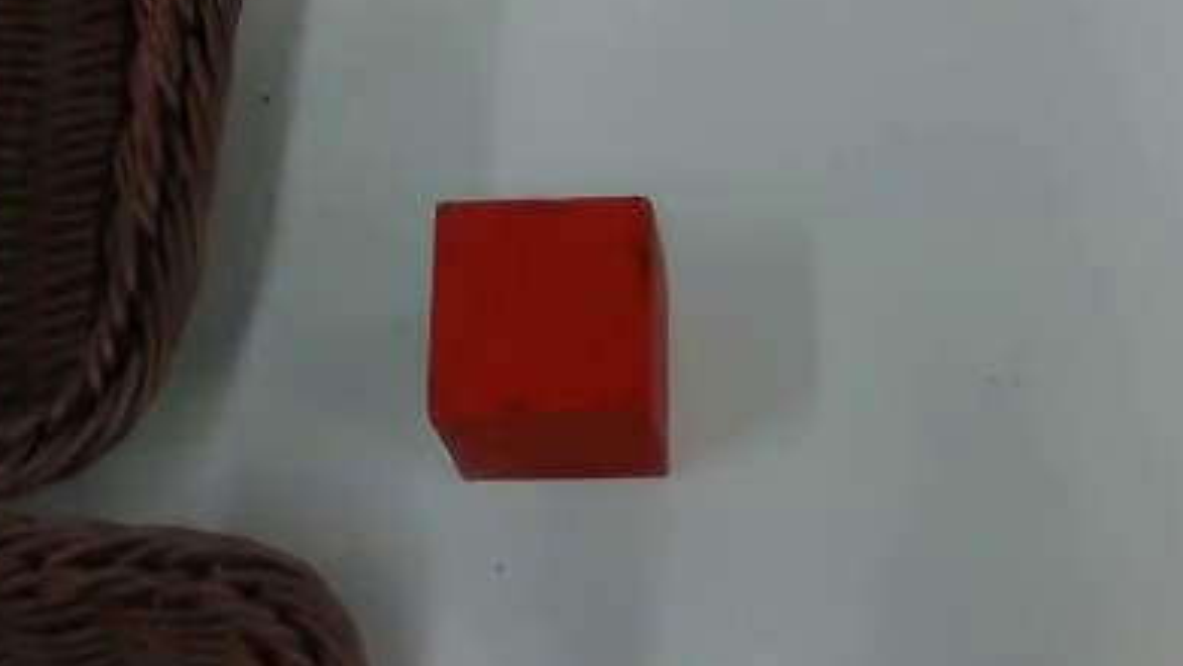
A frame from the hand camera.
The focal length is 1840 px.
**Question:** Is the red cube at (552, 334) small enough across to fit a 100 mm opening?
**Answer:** Yes

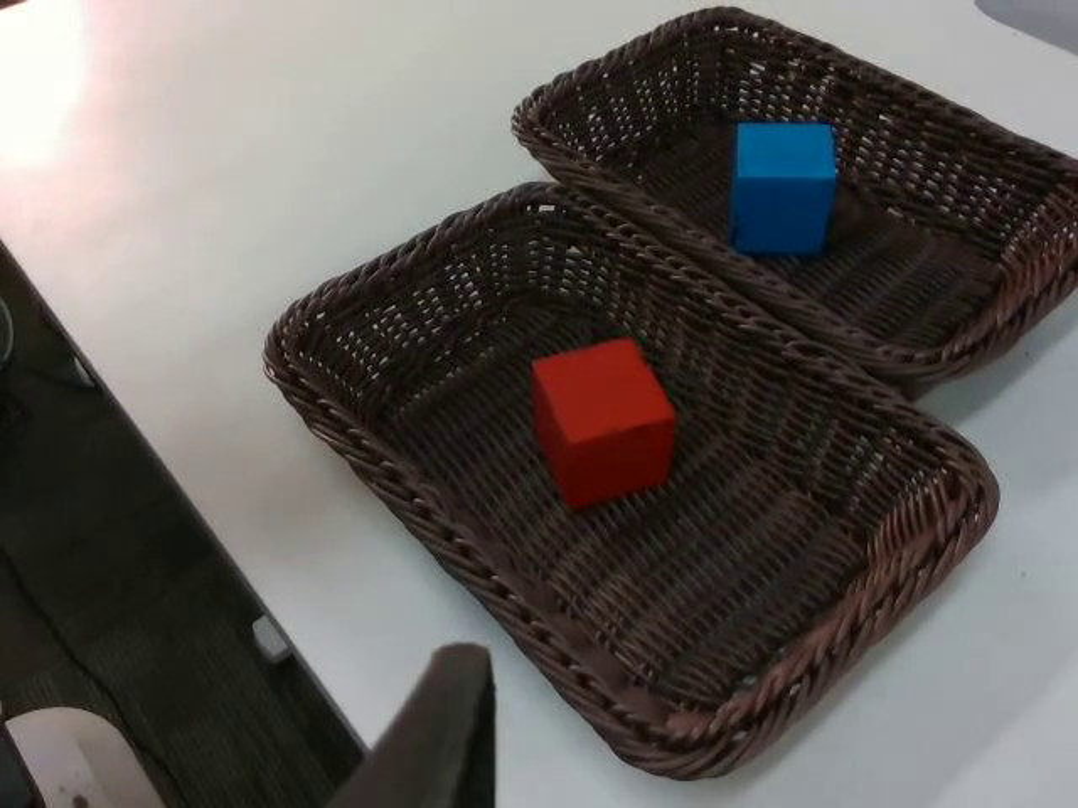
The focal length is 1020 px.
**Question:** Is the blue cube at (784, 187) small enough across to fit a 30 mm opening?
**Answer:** No

